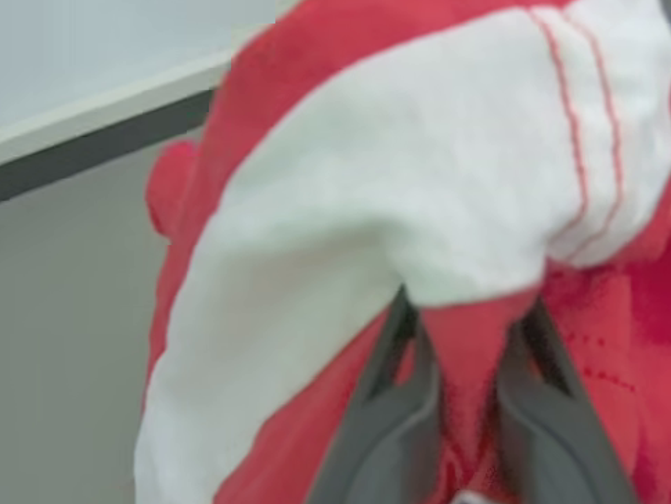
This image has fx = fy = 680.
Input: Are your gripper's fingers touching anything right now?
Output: Yes, they are pinching some fabric.
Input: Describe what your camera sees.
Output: A red and white piece of fabric fills most of the view, with red stitching on a white part near the top right. Two dark grey gripper fingers are pinching it from below. Behind it on the left are plain grey and pale surfaces separated by a light strip and a dark band.
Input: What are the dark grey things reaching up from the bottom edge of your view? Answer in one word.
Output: Fingers
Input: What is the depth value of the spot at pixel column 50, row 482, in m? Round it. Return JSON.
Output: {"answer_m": 0.50}
